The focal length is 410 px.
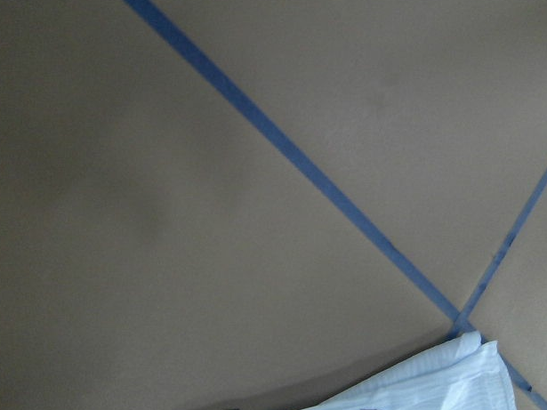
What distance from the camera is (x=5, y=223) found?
187 mm

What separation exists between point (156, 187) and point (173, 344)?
88 millimetres

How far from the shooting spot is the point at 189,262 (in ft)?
0.745

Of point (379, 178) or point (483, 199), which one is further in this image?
point (483, 199)

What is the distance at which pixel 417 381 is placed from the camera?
30.8 centimetres

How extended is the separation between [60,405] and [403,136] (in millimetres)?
256

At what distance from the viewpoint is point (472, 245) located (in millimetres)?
321

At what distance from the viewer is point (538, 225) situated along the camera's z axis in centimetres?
35.5

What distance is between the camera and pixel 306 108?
0.249m

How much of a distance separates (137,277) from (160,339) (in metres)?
0.038

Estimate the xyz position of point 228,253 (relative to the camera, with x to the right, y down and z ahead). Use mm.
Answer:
(-26, 28, 236)

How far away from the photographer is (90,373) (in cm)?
21.0

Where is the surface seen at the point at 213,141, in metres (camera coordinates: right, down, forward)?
(-0.033, -0.034, 0.225)

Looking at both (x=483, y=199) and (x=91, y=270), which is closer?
(x=91, y=270)

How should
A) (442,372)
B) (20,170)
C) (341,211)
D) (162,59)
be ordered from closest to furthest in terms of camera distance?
(20,170) → (162,59) → (341,211) → (442,372)

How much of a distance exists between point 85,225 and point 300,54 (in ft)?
0.498

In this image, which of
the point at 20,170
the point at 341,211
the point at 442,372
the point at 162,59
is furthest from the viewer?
the point at 442,372

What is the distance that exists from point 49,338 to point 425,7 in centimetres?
30.2

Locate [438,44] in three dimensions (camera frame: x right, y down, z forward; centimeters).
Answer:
(11.5, -11.2, 28.9)

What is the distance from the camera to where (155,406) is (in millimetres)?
226

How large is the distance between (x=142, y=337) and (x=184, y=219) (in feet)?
0.219

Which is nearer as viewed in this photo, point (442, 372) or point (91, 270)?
point (91, 270)

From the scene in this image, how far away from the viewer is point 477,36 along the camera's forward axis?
30.4 cm
